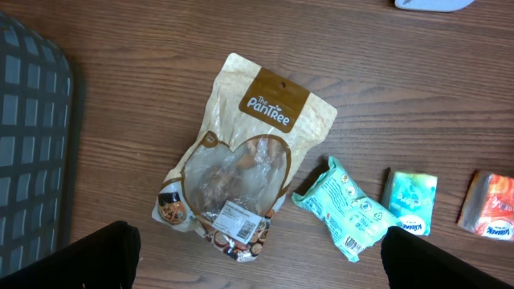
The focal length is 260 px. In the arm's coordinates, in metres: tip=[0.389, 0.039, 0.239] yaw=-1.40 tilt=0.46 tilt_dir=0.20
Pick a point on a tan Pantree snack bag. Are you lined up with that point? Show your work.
Tan Pantree snack bag: at (268, 120)
Spot straight below the gripper: (259, 173)
Error right in the picture ≈ 0.010 m
Error up in the picture ≈ 0.063 m
Picture right, in the arm's axes = (cos(yaw), sin(yaw)) = (cos(-1.40), sin(-1.40)) = (0.170, -0.985)
Picture up, in the arm's axes = (-sin(yaw), cos(yaw)) = (0.985, 0.170)
Move = error right × picture right + error up × picture up = 0.010 × (0.170, -0.985) + 0.063 × (0.985, 0.170) = (0.064, 0.001) m
Target = tip + move = (0.389, 0.039) + (0.064, 0.001) = (0.453, 0.040) m
Distance to move = √(0.064² + 0.001²) = 0.064 m
Lined up (within 0.02 m)? 0.064 ≥ 0.02, so no
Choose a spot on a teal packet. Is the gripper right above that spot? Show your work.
Teal packet: at (357, 219)
Spot straight below the gripper: (259, 173)
Error right in the picture ≈ 0.118 m
Error up in the picture ≈ -0.054 m
Picture right, in the arm's axes = (cos(yaw), sin(yaw)) = (cos(-1.40), sin(-1.40)) = (0.170, -0.985)
Picture up, in the arm's axes = (-sin(yaw), cos(yaw)) = (0.985, 0.170)
Move = error right × picture right + error up × picture up = 0.118 × (0.170, -0.985) + (-0.054) × (0.985, 0.170) = (-0.033, -0.125) m
Target = tip + move = (0.389, 0.039) + (-0.033, -0.125) = (0.356, -0.086) m
Distance to move = √((-0.033)² + (-0.125)²) = 0.129 m
Lined up (within 0.02 m)? 0.129 ≥ 0.02, so no
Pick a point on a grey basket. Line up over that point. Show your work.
Grey basket: at (36, 79)
Spot straight below the gripper: (259, 173)
Error right in the picture ≈ -0.216 m
Error up in the picture ≈ 0.095 m
Picture right, in the arm's axes = (cos(yaw), sin(yaw)) = (cos(-1.40), sin(-1.40)) = (0.170, -0.985)
Picture up, in the arm's axes = (-sin(yaw), cos(yaw)) = (0.985, 0.170)
Move = error right × picture right + error up × picture up = -0.216 × (0.170, -0.985) + 0.095 × (0.985, 0.170) = (0.057, 0.229) m
Target = tip + move = (0.389, 0.039) + (0.057, 0.229) = (0.446, 0.268) m
Distance to move = √(0.057² + 0.229²) = 0.236 m
Lined up already (within 0.02 m)? 0.236 ≥ 0.02, so no
